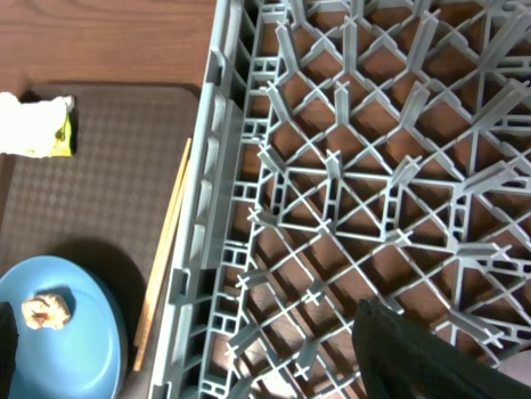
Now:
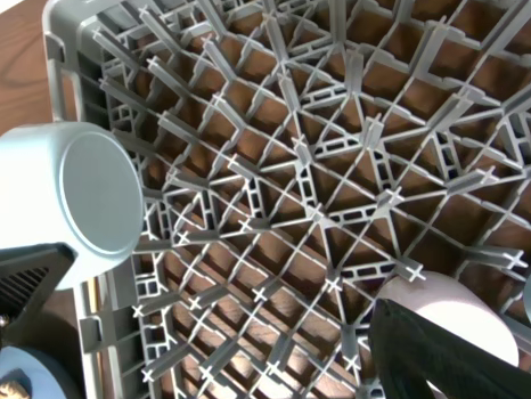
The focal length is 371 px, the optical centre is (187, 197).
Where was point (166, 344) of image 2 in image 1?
[236, 320]
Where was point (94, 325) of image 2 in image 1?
[182, 278]
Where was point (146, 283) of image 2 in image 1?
[235, 251]
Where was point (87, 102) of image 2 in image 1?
[239, 39]
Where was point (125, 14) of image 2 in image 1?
out of view
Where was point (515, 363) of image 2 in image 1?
out of view
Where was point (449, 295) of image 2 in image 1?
out of view
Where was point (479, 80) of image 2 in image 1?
out of view
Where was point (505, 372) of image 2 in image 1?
on the gripper
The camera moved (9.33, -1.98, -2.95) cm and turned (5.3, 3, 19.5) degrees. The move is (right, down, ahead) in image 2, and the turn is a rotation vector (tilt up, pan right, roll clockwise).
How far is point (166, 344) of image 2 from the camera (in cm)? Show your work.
Same point in image 1: (236, 320)
Lens distortion: small
Without the rotation = (236, 320) rotated by (-5.3, -3, -19.5) degrees = (263, 336)
Shift in x = 263 - 166 = 97 px
Pixels from centre = 263 - 187 = 76 px
Depth = (focal length * move right - pixels from centre * move ahead) / shift = (371 * 9.33 - 76 * (-2.95)) / 97 = (3461.43 - (-224.2)) / 97 = 3685.63 / 97 = 38.0 cm
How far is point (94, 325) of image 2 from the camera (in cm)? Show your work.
Same point in image 1: (182, 278)
Lens distortion: small
Without the rotation = (182, 278) rotated by (-5.3, -3, -19.5) degrees = (196, 314)
Shift in x = 196 - 94 = 102 px
Pixels from centre = 196 - 187 = 9 px
Depth = (focal length * move right - pixels from centre * move ahead) / shift = (371 * 9.33 - 9 * (-2.95)) / 102 = (3461.43 - (-26.55)) / 102 = 3487.98 / 102 = 34.2 cm
